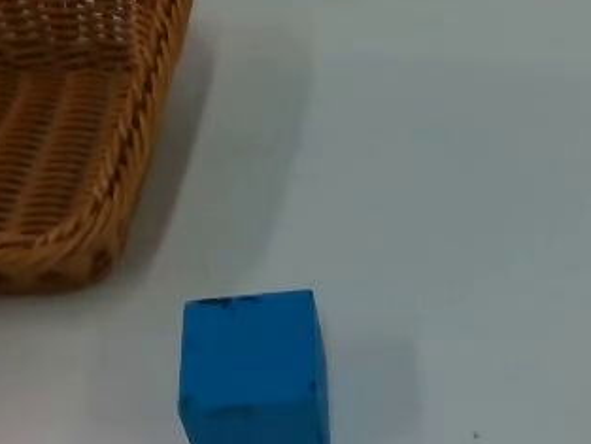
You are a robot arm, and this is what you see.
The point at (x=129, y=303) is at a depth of 20 inches.
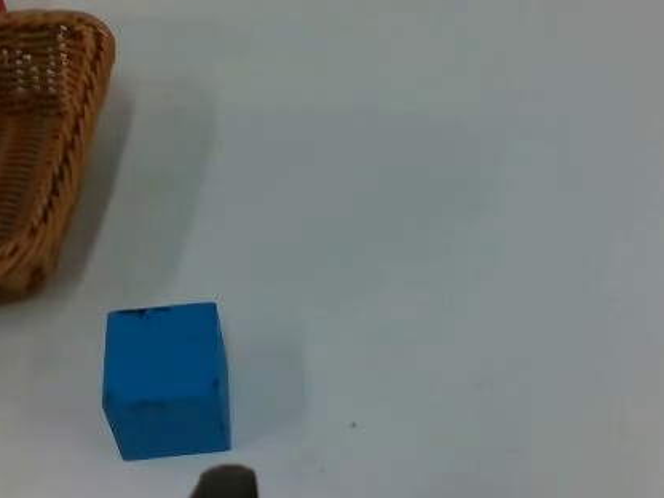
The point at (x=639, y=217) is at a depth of 20 inches.
